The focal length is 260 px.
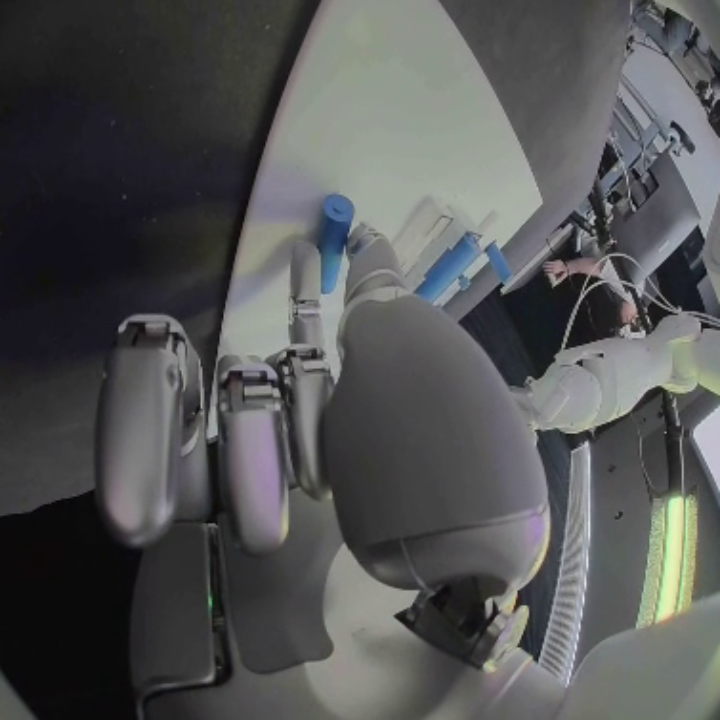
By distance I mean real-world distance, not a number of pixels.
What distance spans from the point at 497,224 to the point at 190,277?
275 mm

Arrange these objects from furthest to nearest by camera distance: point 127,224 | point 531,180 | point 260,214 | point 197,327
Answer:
point 531,180, point 197,327, point 260,214, point 127,224

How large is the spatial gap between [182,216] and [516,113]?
0.189m

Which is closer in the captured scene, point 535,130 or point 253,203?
point 253,203

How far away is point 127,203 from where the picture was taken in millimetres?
56

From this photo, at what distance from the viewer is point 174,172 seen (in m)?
0.060

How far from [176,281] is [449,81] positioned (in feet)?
0.457

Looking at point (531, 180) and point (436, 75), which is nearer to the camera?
point (436, 75)

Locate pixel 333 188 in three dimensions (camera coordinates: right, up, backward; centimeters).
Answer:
(-1.1, 5.9, -10.0)

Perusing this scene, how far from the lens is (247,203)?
88mm

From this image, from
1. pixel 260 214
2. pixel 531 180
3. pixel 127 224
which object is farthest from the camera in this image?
pixel 531 180

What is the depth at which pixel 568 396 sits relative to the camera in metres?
0.319

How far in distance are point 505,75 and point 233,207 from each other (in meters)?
0.143

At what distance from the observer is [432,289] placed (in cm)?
20.2

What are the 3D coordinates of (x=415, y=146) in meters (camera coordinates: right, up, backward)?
(0.027, 0.080, -0.103)

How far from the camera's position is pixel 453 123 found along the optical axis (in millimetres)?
101

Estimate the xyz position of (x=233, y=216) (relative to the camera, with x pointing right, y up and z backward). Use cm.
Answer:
(-5.0, 4.5, -8.9)

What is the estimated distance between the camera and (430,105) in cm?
8.7

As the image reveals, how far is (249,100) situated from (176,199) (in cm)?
3.7

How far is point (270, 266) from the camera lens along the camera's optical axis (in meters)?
0.119

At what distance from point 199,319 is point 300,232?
0.068 meters

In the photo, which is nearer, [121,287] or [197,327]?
[121,287]

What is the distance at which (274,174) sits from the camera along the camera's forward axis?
3.13 inches
